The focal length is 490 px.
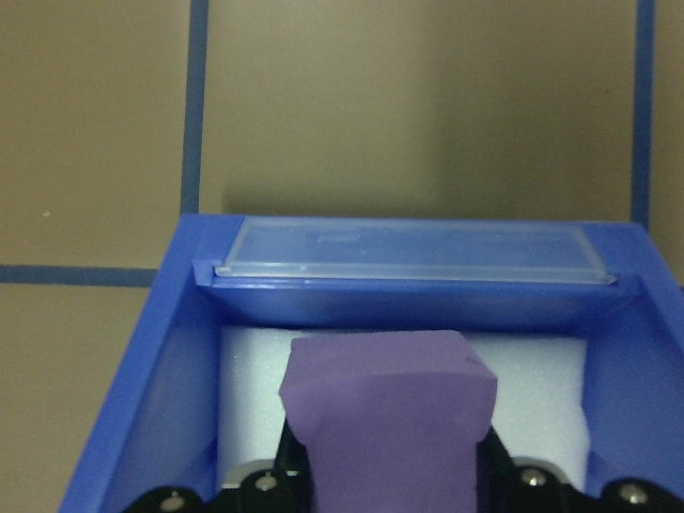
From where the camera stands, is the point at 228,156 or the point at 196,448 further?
the point at 228,156

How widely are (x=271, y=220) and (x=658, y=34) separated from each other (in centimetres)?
22.6

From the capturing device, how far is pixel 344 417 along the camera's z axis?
0.131m

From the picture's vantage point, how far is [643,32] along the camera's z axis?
0.853 feet

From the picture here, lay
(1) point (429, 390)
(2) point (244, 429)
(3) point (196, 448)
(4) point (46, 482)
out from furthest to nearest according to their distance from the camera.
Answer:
1. (4) point (46, 482)
2. (2) point (244, 429)
3. (3) point (196, 448)
4. (1) point (429, 390)

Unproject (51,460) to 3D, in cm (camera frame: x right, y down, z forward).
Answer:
(-15.5, 10.7, 25.9)

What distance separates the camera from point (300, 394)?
0.427 feet

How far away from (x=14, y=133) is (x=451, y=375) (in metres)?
0.263

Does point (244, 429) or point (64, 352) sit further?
point (64, 352)

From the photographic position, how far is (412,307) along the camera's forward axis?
205 mm

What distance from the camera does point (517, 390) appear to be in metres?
0.222

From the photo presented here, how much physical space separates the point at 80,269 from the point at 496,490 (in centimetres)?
23.0

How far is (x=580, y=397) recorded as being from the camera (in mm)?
221

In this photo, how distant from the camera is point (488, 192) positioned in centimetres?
25.7

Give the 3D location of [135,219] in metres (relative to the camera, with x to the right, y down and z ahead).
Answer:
(-0.111, -0.020, 0.260)

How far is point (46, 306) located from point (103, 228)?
2.00 inches

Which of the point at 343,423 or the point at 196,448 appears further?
the point at 196,448

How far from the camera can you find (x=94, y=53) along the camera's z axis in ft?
0.869

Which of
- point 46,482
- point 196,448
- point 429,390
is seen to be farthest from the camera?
point 46,482

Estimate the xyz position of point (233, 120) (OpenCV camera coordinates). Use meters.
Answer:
(-0.060, -0.072, 0.261)

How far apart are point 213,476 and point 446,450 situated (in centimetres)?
13.1

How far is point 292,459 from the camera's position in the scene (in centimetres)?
12.5

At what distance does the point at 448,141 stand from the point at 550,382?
128mm
